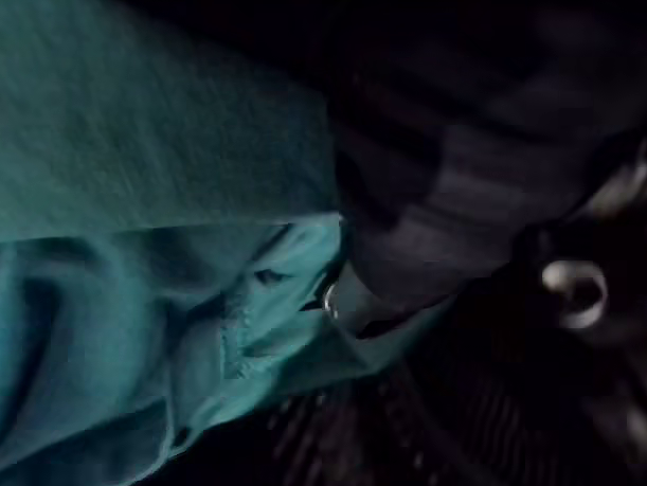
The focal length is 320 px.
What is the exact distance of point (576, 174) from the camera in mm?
68

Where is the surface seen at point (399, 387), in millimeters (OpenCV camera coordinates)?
(23, 43, 94)

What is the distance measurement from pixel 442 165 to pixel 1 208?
0.264ft

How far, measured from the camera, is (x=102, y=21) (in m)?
0.05

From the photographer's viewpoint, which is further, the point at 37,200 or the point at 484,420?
the point at 484,420

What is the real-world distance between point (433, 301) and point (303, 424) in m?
0.05

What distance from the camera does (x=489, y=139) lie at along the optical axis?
0.204ft

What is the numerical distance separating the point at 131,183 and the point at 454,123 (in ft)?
0.20

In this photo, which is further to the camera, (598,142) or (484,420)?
(484,420)

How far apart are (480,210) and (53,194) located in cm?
8.3

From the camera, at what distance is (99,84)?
0.05 m

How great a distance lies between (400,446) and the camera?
3.21 inches

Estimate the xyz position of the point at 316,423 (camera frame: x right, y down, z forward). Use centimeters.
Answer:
(-0.2, 4.3, 7.6)

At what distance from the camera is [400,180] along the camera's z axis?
73 mm

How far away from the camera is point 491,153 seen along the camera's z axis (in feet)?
0.21

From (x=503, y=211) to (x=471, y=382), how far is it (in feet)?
0.23

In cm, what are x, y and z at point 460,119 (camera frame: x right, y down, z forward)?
(2.6, -2.3, 6.0)

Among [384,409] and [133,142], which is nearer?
[133,142]

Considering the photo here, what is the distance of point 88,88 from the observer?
53mm

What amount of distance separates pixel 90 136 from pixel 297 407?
71mm

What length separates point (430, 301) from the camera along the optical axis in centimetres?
9.3
